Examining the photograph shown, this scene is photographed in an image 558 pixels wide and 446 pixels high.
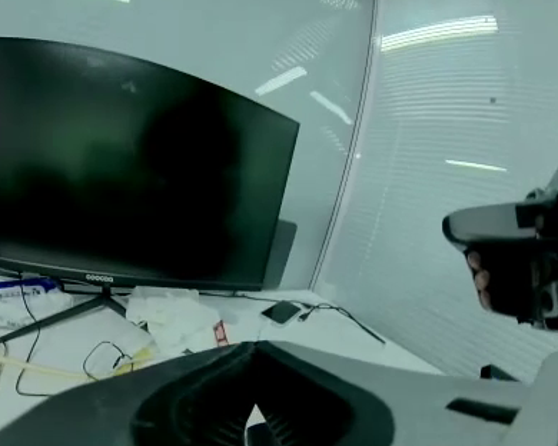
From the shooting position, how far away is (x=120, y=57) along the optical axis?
0.750 ft

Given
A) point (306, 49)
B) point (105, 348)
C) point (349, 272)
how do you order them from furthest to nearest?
point (349, 272) > point (306, 49) > point (105, 348)

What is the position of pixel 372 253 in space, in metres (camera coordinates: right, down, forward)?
(0.334, 0.106, 0.746)

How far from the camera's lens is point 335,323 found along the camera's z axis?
2.028 ft

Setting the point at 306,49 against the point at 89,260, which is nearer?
the point at 89,260

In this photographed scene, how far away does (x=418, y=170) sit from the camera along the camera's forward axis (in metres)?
0.665

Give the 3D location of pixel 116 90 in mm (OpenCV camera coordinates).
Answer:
(-229, -200, 237)

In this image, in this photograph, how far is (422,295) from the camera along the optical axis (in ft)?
1.940

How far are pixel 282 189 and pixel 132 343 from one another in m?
0.401

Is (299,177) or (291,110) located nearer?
(291,110)

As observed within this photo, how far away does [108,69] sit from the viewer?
0.222 meters

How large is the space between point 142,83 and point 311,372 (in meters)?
0.390

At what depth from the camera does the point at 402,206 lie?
69.3 cm

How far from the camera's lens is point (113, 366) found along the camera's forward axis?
0.724 ft

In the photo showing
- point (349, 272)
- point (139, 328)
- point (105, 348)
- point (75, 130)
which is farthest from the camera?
point (349, 272)

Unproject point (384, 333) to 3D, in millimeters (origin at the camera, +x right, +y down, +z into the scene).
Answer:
(358, 361, 644)

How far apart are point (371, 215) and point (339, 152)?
265 mm

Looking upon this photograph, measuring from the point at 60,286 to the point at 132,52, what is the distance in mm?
525

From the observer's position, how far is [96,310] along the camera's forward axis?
1.028 ft

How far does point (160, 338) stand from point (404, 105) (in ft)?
3.314

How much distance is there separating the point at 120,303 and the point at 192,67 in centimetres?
56.4

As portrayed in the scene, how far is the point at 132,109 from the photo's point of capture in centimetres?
25.6

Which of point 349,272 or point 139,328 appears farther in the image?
point 349,272
